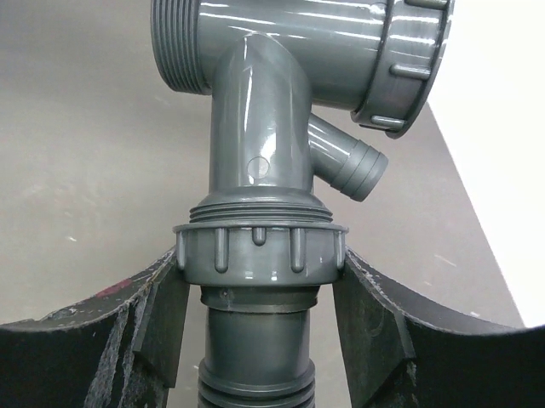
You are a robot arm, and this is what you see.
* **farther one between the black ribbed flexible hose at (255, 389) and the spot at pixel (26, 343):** black ribbed flexible hose at (255, 389)
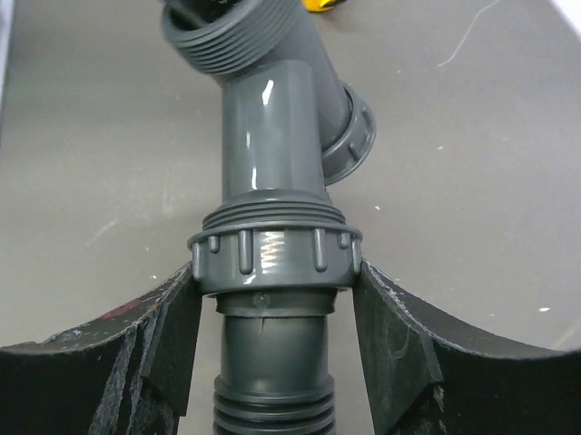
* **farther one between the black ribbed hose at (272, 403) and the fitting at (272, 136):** fitting
